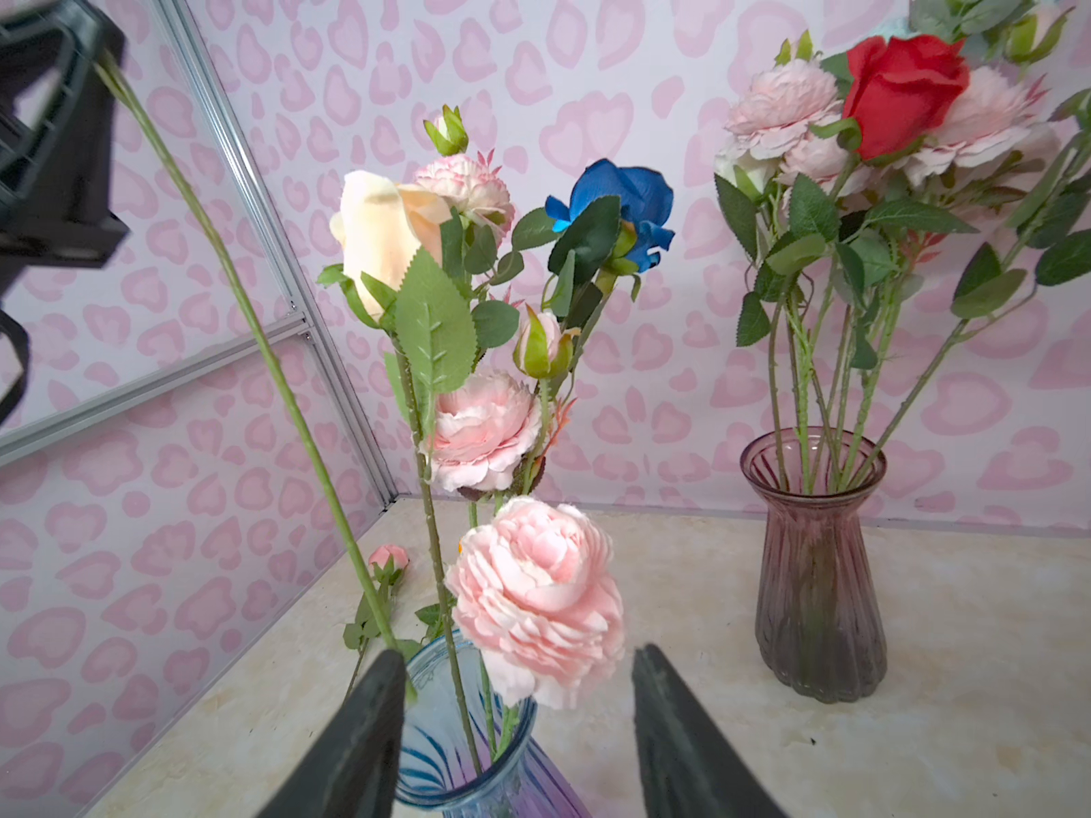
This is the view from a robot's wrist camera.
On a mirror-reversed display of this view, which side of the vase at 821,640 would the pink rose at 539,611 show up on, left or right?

Right.

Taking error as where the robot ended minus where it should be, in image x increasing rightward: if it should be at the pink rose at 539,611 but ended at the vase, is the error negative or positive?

Positive.

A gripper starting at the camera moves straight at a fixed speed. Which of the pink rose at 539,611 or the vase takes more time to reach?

The vase.

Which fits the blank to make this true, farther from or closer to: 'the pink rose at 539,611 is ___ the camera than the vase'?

Closer to.

